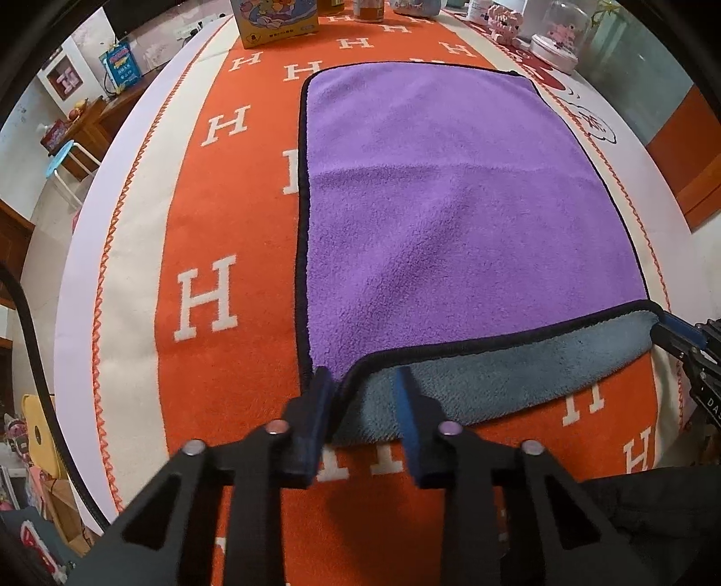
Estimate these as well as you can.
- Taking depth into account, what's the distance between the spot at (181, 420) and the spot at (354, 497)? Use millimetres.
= 109
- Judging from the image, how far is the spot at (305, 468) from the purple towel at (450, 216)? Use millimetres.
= 153
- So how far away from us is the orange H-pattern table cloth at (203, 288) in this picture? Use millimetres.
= 153
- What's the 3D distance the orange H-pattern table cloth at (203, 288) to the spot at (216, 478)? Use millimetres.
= 122
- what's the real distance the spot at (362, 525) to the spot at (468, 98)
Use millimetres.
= 346
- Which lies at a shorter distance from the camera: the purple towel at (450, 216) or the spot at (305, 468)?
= spot at (305, 468)
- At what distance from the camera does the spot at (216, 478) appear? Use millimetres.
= 63
